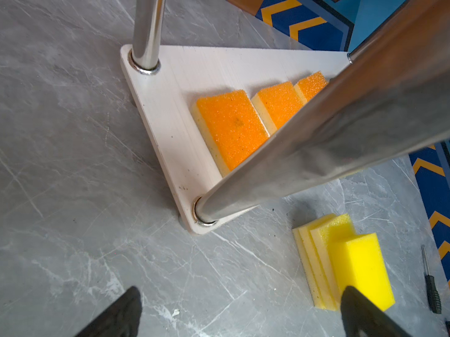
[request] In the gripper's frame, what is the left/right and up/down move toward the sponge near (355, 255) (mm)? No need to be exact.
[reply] 141 to the right, then 108 down
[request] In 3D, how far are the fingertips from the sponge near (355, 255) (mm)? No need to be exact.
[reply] 221
